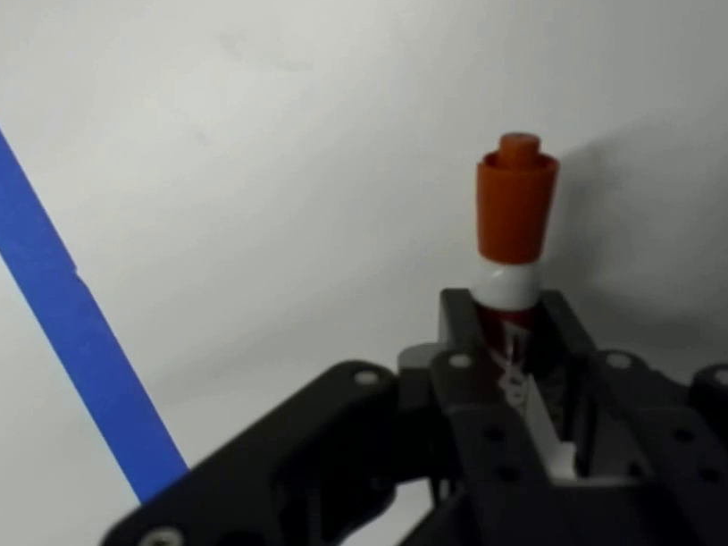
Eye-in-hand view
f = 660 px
The z-distance from the camera to the marker at (x=515, y=209) is 0.148 m.
The spot at (x=305, y=56) lies at a distance from the marker at (x=515, y=209) of about 0.080 m.
Depth comparison of the spot at (x=27, y=381) and the spot at (x=305, y=56): the farther is the spot at (x=27, y=381).
The distance from the spot at (x=27, y=381) to the spot at (x=270, y=108) is 0.129 m.
